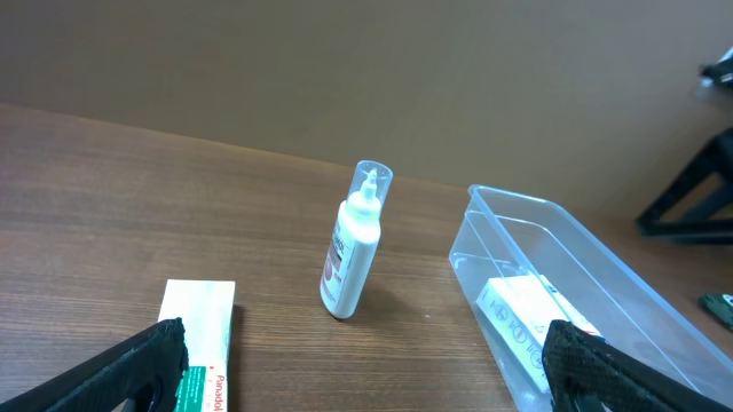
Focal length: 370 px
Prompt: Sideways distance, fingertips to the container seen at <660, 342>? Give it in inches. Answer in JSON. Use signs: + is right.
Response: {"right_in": 9.9}

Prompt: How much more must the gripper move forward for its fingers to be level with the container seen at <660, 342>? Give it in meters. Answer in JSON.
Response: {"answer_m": 0.162}

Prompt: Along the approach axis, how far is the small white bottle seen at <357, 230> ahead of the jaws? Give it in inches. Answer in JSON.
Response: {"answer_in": 7.1}

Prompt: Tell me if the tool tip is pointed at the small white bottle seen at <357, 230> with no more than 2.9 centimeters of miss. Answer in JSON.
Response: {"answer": false}

